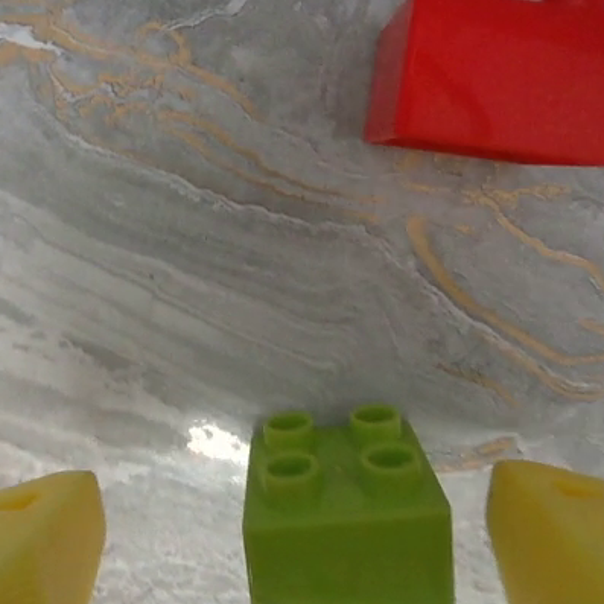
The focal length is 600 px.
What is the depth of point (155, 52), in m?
0.105
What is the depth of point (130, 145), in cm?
10.8
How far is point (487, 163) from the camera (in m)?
0.109
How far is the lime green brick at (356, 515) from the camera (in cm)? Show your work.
Physical span ≈ 3.1 cm
Edges: (244, 524), (449, 509)
Span in the image = sqrt((449 - 244)^2 + (524 - 509)^2) = 206 px
Depth = focal length * physical span / span in the image = 600 * 3.1 / 206 = 9.0 cm
